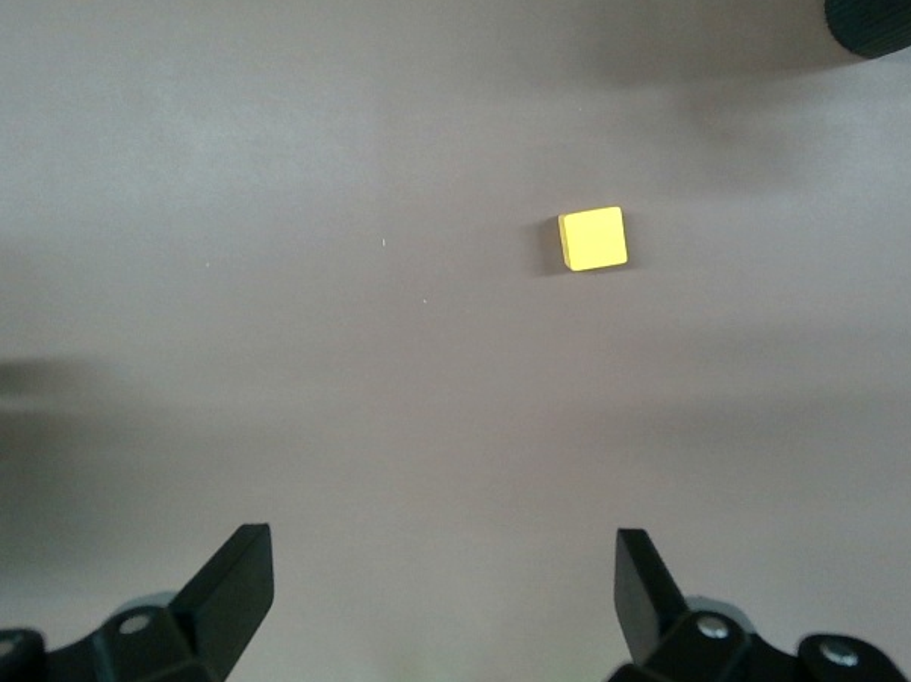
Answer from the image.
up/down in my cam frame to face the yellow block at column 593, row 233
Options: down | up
up

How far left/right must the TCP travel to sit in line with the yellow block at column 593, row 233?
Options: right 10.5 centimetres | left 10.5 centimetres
right 10.5 centimetres

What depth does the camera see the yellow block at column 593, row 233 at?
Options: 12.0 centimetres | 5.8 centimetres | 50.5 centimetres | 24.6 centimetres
50.5 centimetres

